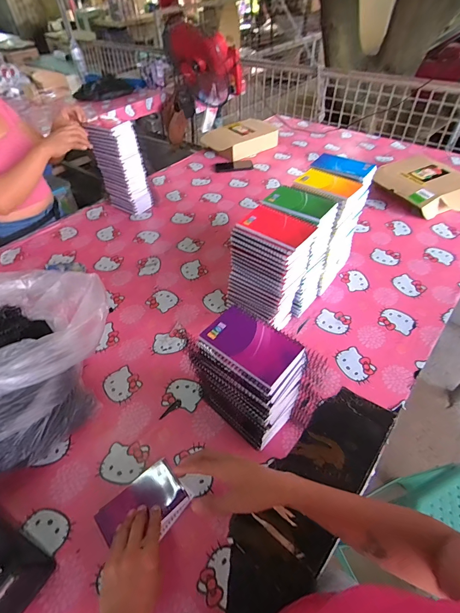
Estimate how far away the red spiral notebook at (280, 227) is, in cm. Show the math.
Edge pixels: (244, 217), (311, 236)
Actual span ≈ 12.9 cm
Apparent span = sqrt((311 - 244)^2 + (236 - 217)^2) = 70 px
Focal length ≈ 320 px
Distance = focal length * actual span / apparent span = 320 * 12.9 / 70 = 59.0 cm
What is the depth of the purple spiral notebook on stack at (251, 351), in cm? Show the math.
Edge pixels: (213, 322), (290, 373)
Actual span ≈ 12.9 cm
Apparent span = sqrt((290 - 213)^2 + (373 - 322)^2) = 92 px
Distance = focal length * actual span / apparent span = 320 * 12.9 / 92 = 44.9 cm
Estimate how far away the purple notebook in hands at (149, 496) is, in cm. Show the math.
Edge pixels: (106, 544), (180, 481)
Actual span ≈ 16.5 cm
Apparent span = sqrt((180 - 106)^2 + (544 - 481)^2) = 97 px
Distance = focal length * actual span / apparent span = 320 * 16.5 / 97 = 54.4 cm
